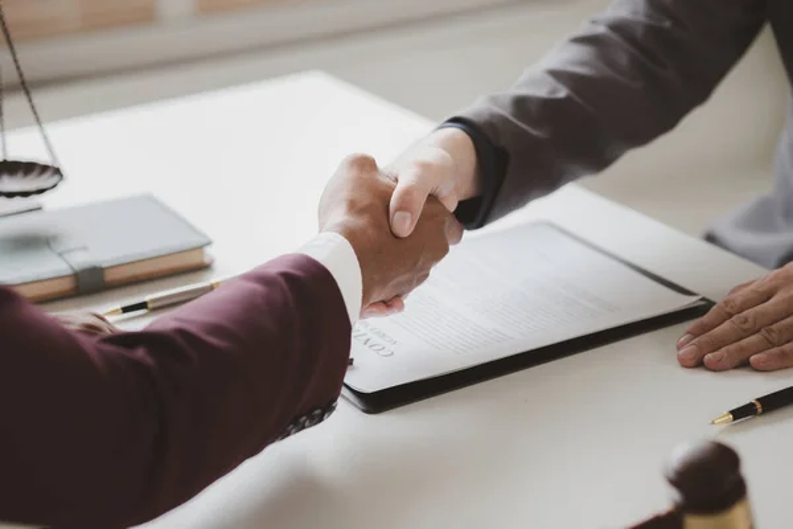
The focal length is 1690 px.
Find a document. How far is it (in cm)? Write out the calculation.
Position in the image: (504, 306)
Endpoints: (353, 348), (697, 295)
Size in pixels = √((697 − 353)² + (348 − 295)²) = 348 px
True size ≈ 27.4 cm
Distance from the camera = focal length × true size / size in pixels = 1690 × 27.4 / 348 = 133.1 cm
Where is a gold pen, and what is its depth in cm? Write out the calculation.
Position in the image: (167, 298)
Endpoints: (103, 315), (222, 283)
Size in pixels = √((222 − 103)² + (315 − 283)²) = 123 px
True size ≈ 9.8 cm
Distance from the camera = focal length × true size / size in pixels = 1690 × 9.8 / 123 = 134.7 cm
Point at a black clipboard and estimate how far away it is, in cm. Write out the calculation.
Position in the image: (526, 357)
Endpoints: (360, 407), (695, 294)
Size in pixels = √((695 − 360)² + (407 − 294)²) = 354 px
True size ≈ 26.0 cm
Distance from the camera = focal length × true size / size in pixels = 1690 × 26.0 / 354 = 124.1 cm
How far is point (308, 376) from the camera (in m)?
1.108
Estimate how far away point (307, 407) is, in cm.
112.7
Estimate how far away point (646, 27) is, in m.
1.587
